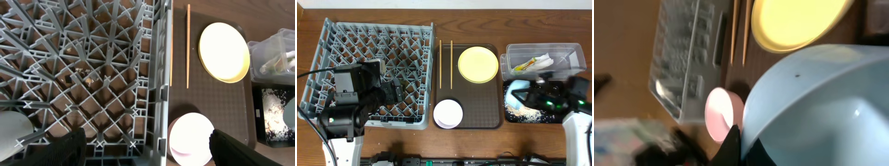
Prompt: Looking at the image, is the white cup at [11, 133] situated on the gripper's left or right? Reply in plain English.
Response: left

Prompt: How far ahead, along the approach direction, is the white cup at [11, 133] from the gripper fingers? A rough figure will do. Reply in plain English.
Response: 0.09 m from the fingertips.

